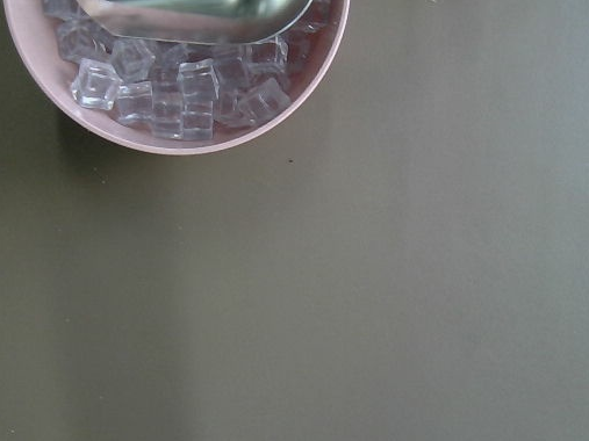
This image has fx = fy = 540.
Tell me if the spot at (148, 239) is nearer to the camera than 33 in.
Yes
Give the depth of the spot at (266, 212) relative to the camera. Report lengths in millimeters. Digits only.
407
